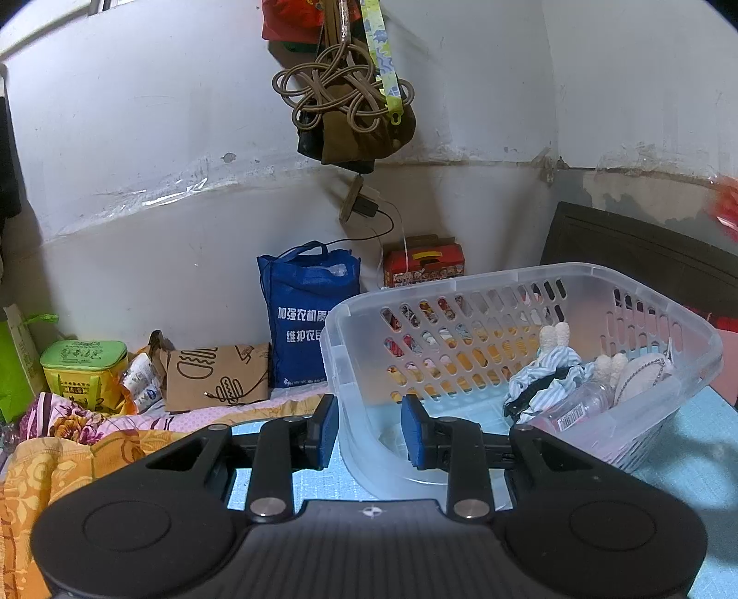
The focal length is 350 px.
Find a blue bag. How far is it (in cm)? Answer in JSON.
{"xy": [304, 318], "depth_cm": 86.7}
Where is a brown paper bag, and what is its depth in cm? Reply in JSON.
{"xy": [217, 372], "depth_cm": 90.4}
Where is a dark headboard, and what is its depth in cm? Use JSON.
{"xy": [645, 249], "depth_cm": 81.6}
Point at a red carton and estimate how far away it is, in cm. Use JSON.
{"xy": [424, 263], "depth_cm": 105.5}
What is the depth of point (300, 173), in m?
0.861
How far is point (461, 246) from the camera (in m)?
1.132
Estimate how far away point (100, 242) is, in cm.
71.5
